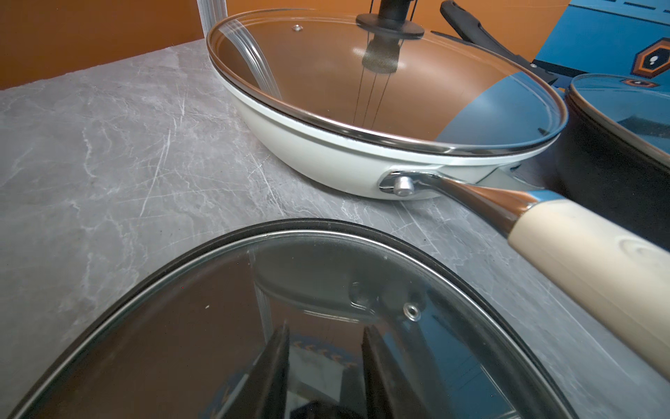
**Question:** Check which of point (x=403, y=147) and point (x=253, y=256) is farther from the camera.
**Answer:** Given point (x=403, y=147) and point (x=253, y=256), the farther one from the lens is point (x=253, y=256).

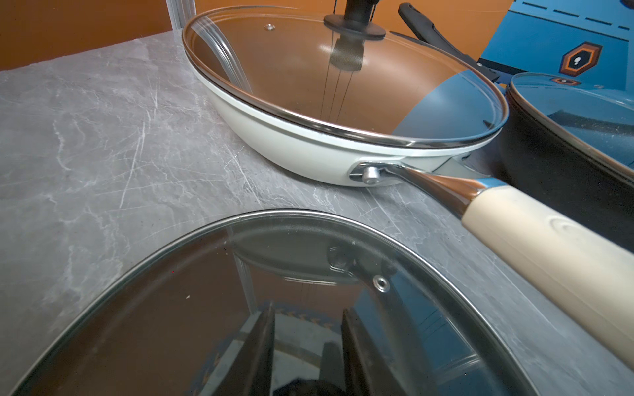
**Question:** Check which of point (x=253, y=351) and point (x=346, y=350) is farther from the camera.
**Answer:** Given point (x=253, y=351) and point (x=346, y=350), the farther one from the lens is point (x=346, y=350).

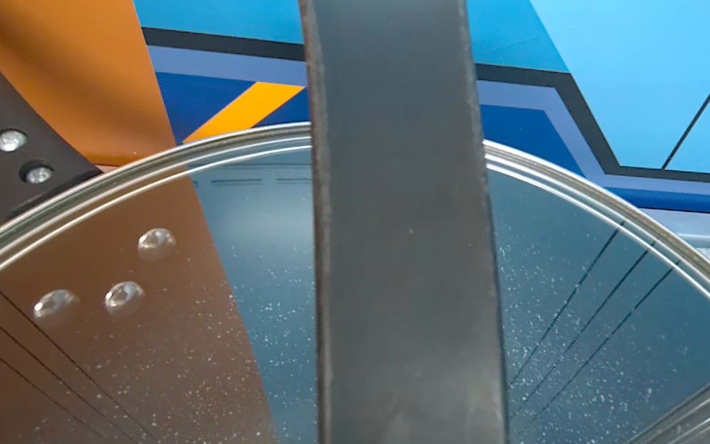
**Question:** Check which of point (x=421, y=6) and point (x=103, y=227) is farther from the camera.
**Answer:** Given point (x=421, y=6) and point (x=103, y=227), the farther one from the lens is point (x=103, y=227).

